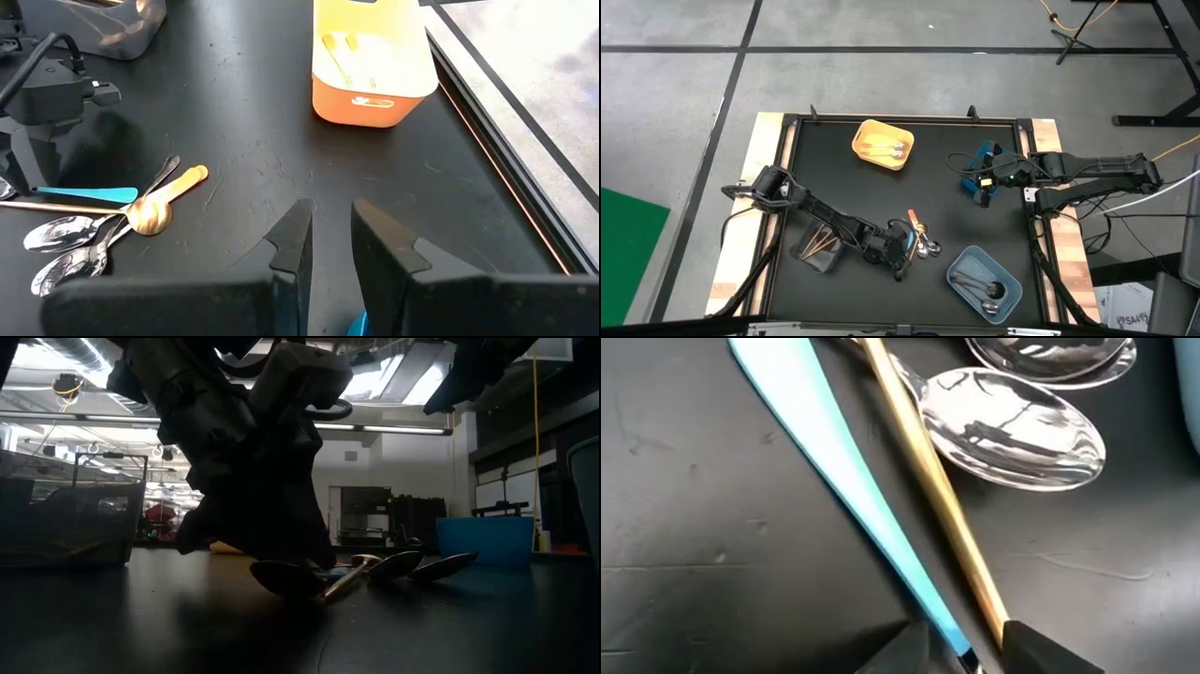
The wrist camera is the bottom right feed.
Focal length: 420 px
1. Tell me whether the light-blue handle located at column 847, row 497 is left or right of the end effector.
Going by the photo, left.
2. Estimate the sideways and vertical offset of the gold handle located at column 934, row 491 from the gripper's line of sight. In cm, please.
Jog 0.8 cm left and 3.7 cm up.
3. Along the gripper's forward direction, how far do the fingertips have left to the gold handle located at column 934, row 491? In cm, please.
0.7 cm in the pointing direction.
